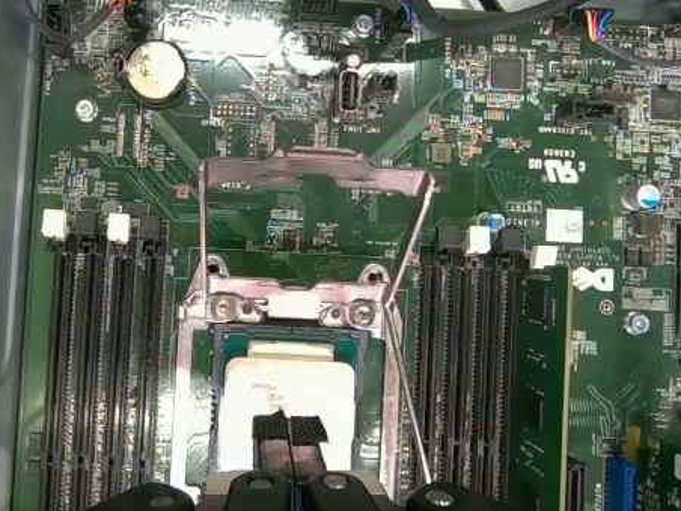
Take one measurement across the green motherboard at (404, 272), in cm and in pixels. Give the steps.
True span ≈ 22.7 cm
Edge pixels: (30, 264), (676, 278)
Span in pixels = √((676 − 30)² + (278 − 264)²) = 646 px
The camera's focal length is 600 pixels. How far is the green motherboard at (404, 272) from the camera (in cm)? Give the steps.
Depth = focal length × true span ÷ span in pixels = 600 × 22.7 ÷ 646 = 21.1 cm
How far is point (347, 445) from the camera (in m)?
0.195
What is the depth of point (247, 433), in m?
0.194
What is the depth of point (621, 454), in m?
0.204
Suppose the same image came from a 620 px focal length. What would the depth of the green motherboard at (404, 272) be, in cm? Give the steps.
Depth = focal length × true span ÷ span in pixels = 620 × 22.7 ÷ 646 = 21.8 cm
